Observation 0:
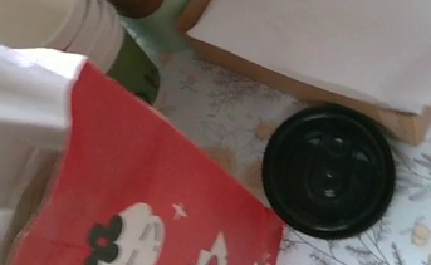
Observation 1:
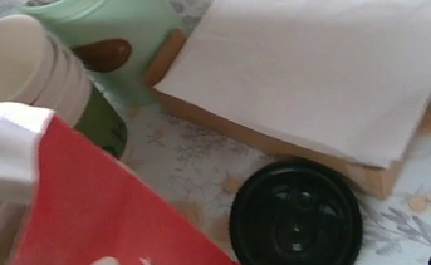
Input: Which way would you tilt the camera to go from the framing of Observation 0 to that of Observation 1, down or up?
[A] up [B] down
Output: [A]
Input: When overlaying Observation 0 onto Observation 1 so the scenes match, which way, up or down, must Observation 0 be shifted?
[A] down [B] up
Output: [A]
